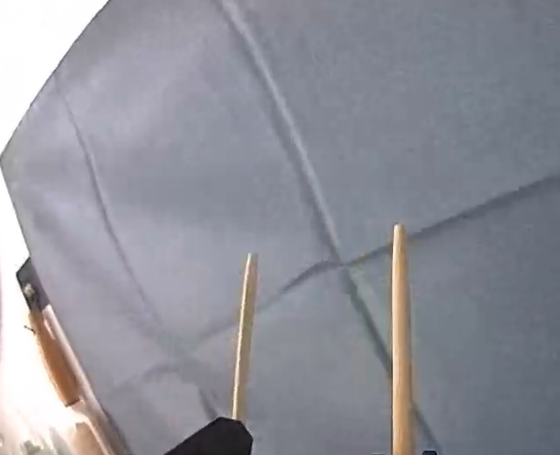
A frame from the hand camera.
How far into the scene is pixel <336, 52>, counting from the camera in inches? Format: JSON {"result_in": 12.8}
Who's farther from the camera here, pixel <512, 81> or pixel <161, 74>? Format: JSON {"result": "pixel <161, 74>"}
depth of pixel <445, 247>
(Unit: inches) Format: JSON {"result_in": 11.9}
